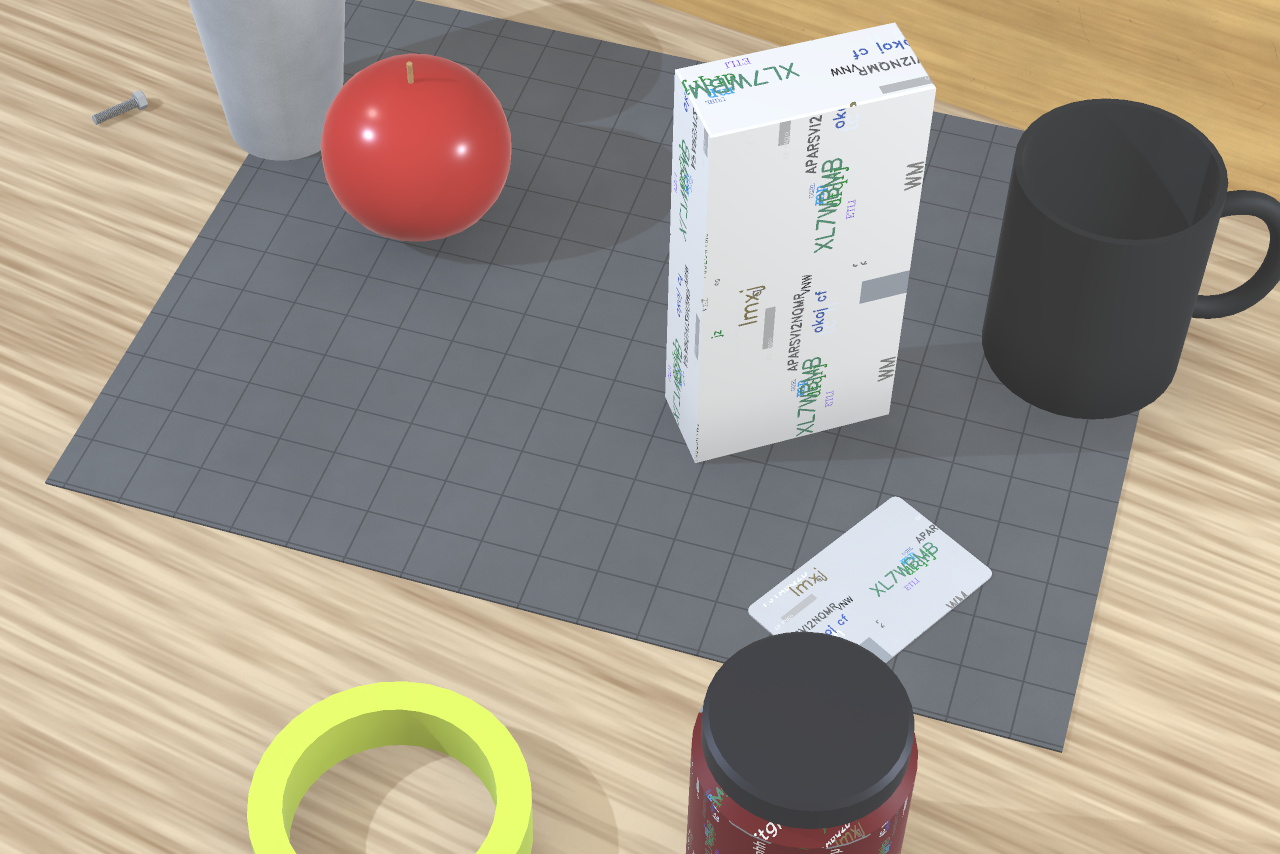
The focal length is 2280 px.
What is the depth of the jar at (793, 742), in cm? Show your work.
Real size ≈ 7.4 cm
Edges: (692, 742), (916, 742)
Size in the image = 916 - 692 = 224 px
Distance = focal length * real size / size in the image = 2280 * 7.4 / 224 = 75.3 cm
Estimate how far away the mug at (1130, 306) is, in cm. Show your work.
Real size ≈ 12.8 cm
Edges: (1110, 417), (1166, 111)
Size in the image = sqrt((1166 - 1110)^2 + (417 - 111)^2) = 311 px
Distance = focal length * real size / size in the image = 2280 * 12.8 / 311 = 93.8 cm
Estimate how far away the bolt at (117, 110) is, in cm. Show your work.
Real size ≈ 2.6 cm
Edges: (94, 122), (145, 97)
Size in the image = sqrt((145 - 94)^2 + (122 - 97)^2) = 57 px
Distance = focal length * real size / size in the image = 2280 * 2.6 / 57 = 104.0 cm
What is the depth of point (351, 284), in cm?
100.3
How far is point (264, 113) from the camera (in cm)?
102.7
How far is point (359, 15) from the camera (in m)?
1.121
